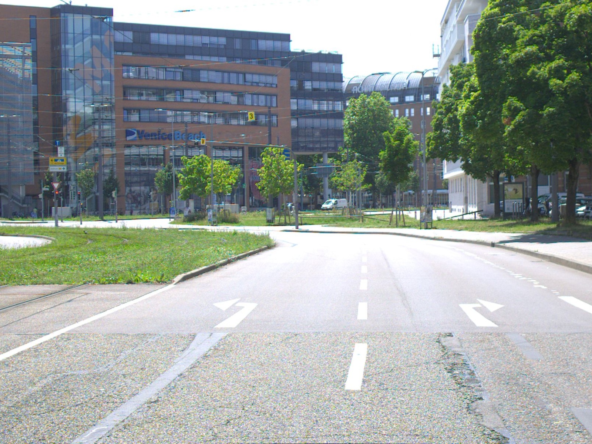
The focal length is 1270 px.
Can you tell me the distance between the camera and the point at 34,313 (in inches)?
676

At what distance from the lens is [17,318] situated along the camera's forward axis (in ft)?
54.2

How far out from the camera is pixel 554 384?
10.3m

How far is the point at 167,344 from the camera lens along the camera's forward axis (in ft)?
43.2

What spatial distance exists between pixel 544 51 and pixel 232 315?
32.3m

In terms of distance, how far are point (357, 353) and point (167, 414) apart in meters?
3.69

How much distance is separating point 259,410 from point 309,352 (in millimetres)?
3317

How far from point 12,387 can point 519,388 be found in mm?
4088

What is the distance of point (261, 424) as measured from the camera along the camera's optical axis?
8.48 m

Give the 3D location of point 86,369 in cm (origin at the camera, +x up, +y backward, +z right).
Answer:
(-130, -1131, -186)

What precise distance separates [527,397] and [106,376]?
362cm

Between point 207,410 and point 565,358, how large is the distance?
434 centimetres

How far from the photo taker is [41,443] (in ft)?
25.9

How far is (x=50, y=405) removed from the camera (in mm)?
9369

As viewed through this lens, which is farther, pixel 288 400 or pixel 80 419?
pixel 288 400

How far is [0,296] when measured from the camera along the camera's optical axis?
20123 mm

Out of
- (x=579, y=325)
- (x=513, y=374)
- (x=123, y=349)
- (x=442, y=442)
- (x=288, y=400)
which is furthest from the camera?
(x=579, y=325)

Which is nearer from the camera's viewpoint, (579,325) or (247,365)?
(247,365)

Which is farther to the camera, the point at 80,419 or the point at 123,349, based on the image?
the point at 123,349

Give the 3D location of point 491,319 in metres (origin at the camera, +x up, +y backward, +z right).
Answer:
(-1.25, -16.34, 2.53)

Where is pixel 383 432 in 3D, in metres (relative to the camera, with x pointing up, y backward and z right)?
(-1.36, -8.25, 0.57)

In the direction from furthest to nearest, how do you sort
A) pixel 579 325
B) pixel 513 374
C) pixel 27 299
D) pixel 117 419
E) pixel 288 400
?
pixel 27 299, pixel 579 325, pixel 513 374, pixel 288 400, pixel 117 419

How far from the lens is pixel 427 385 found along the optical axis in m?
10.2
